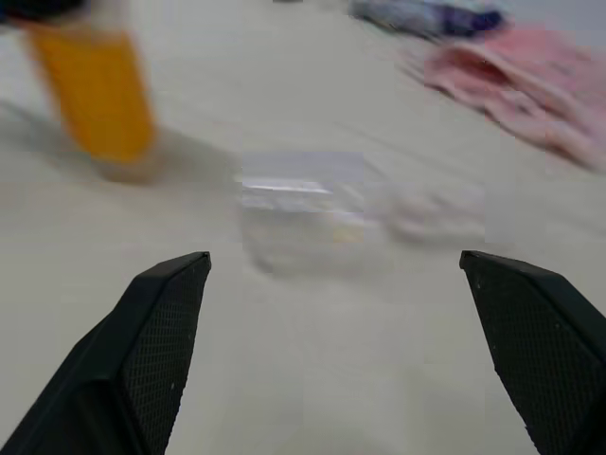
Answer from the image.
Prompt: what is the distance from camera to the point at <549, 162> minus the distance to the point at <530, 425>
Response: ~10.5 in

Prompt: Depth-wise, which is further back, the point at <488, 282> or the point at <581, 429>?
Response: The point at <488, 282>

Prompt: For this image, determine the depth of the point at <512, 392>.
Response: ~3.1 in

